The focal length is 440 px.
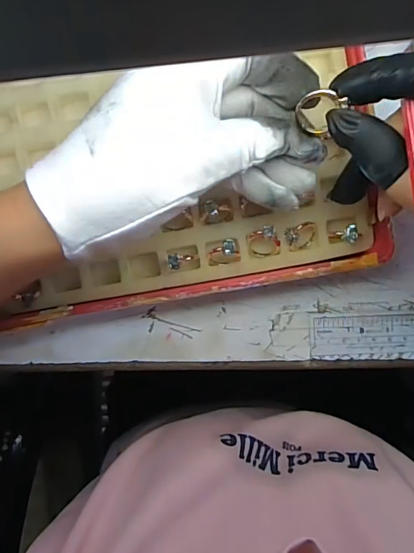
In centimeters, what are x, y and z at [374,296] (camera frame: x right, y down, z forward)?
(11.0, 1.3, 29.0)

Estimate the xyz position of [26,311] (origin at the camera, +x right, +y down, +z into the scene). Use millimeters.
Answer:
(-112, 22, 274)

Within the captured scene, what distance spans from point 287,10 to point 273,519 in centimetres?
37.7

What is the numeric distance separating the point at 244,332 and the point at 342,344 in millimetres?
65

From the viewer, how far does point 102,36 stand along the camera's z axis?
339mm

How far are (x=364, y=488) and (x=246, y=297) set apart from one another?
0.438 ft

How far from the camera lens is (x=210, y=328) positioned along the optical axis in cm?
29.3

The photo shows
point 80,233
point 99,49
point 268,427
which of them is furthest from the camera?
point 99,49

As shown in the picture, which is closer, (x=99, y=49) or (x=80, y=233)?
(x=80, y=233)

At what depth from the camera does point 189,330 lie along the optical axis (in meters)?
0.293

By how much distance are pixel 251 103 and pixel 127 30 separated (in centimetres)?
19.9

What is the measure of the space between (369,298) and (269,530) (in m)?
0.152

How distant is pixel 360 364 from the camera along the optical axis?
0.292 m

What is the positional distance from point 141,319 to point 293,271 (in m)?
0.106

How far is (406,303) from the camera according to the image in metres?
0.289

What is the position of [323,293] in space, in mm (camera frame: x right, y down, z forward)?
(77, 11, 290)

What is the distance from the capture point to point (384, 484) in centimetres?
26.3

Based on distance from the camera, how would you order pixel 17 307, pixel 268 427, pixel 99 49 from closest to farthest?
pixel 17 307, pixel 268 427, pixel 99 49

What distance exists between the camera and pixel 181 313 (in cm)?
29.3

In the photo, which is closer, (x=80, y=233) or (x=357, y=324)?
(x=80, y=233)

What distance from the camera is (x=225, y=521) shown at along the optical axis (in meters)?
0.244

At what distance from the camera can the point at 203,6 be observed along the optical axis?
1.177 ft
